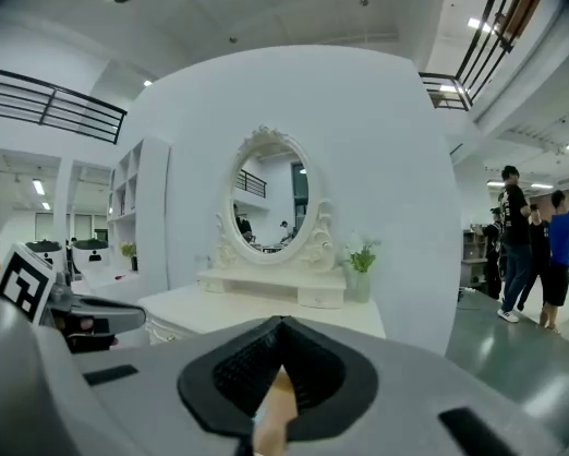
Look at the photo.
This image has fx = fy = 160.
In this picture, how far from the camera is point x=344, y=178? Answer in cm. ~68.4 centimetres
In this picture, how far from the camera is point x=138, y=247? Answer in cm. ~97.1 centimetres
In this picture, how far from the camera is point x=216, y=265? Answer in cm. ~88.1 centimetres
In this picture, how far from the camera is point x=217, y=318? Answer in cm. ~48.5 centimetres
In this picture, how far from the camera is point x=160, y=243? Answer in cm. ~114.0 centimetres
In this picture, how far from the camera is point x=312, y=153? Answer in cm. ~74.1 centimetres
